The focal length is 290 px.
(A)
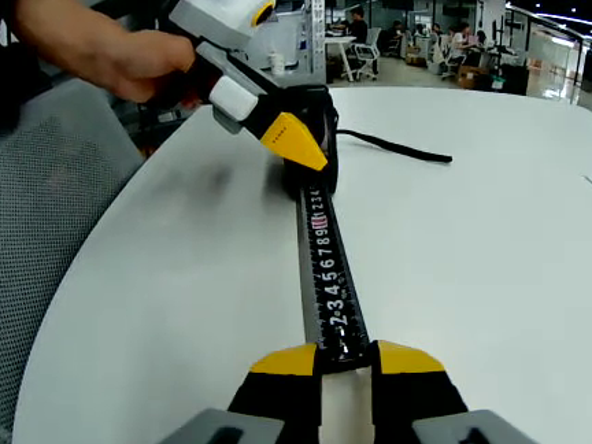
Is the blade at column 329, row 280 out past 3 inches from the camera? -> yes
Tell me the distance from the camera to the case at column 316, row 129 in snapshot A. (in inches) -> 8.5 inches
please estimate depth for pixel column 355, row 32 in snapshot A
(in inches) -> 149.5 inches
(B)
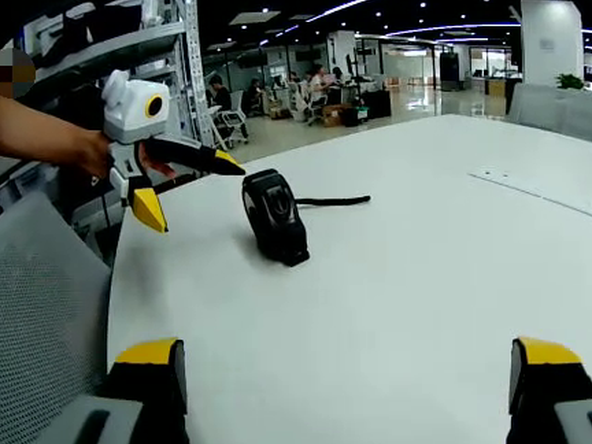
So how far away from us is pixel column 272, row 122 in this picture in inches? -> 216.2 inches
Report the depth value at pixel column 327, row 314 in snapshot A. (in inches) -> 5.1 inches
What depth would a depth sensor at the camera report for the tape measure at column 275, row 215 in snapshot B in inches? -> 11.8 inches
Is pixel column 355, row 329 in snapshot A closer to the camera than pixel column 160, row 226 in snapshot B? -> yes
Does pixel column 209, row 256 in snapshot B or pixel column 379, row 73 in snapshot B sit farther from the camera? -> pixel column 379, row 73 in snapshot B
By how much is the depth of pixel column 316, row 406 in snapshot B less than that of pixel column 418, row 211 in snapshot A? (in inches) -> 2.1 inches
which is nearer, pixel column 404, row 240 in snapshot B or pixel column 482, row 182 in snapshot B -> pixel column 404, row 240 in snapshot B
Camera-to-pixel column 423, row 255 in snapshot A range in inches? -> 7.0 inches
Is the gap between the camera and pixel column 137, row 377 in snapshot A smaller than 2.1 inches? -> no
